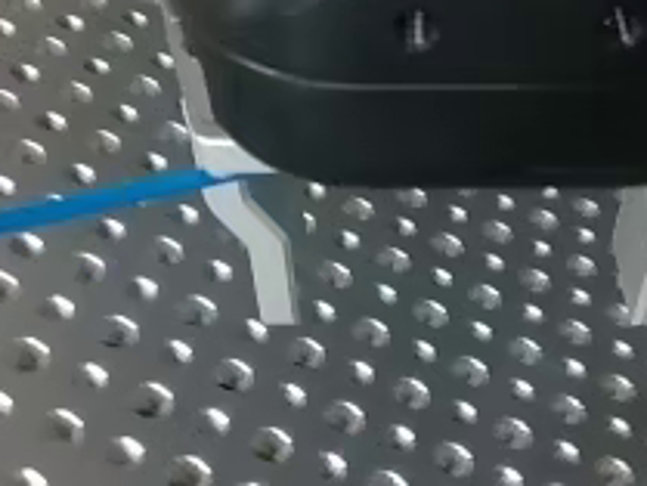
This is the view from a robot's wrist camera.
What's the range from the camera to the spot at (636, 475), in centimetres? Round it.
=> 24cm.
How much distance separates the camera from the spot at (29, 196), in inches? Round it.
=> 9in.
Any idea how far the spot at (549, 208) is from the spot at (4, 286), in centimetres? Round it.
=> 17cm.
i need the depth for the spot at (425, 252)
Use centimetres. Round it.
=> 27cm.
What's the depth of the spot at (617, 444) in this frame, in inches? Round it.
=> 10in.
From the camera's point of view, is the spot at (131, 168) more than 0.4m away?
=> No.
